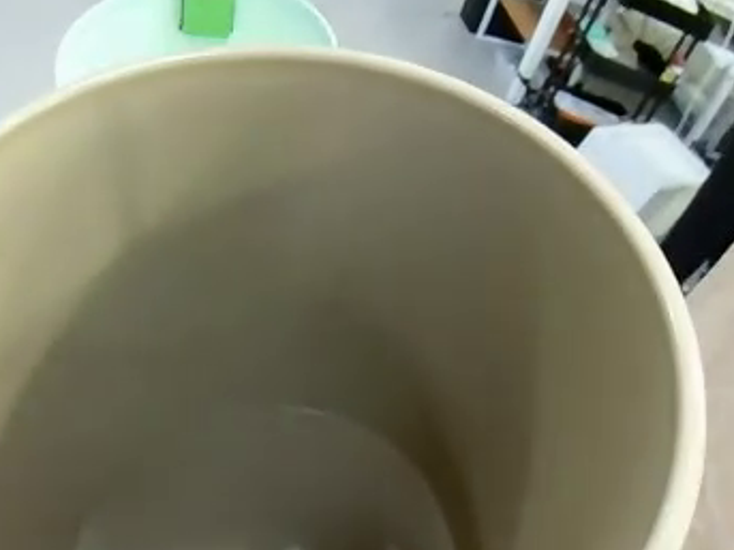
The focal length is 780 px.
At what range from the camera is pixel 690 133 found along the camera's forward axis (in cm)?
287.6

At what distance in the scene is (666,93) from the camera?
2.495 meters

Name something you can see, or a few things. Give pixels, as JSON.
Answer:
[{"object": "tumbler", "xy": [268, 461]}]

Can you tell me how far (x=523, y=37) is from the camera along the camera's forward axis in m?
3.181

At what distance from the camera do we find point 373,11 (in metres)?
3.092

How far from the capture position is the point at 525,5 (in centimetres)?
300.3

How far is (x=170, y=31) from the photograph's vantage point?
350 millimetres

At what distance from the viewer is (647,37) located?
2683 mm

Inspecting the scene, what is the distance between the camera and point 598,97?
277.8cm
